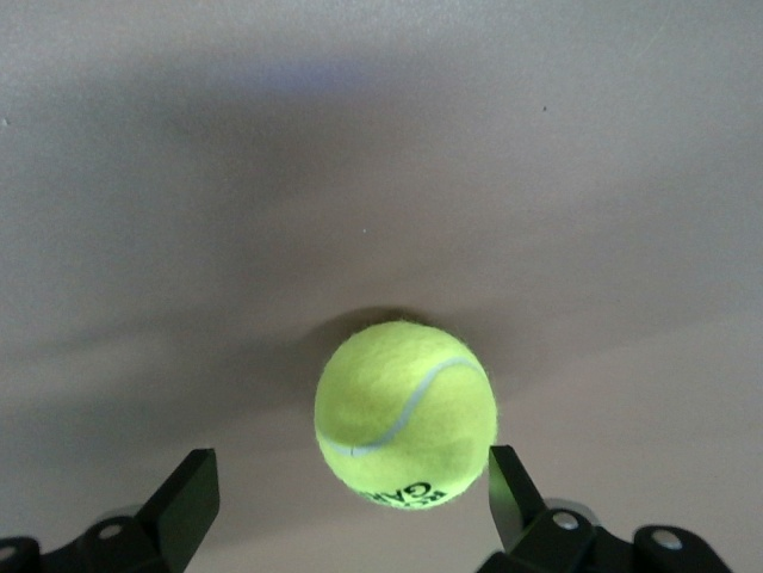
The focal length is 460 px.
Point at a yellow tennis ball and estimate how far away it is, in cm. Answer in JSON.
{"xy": [407, 412], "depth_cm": 14.9}
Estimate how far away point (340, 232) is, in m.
0.168
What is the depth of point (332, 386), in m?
0.162
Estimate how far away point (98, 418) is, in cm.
20.5
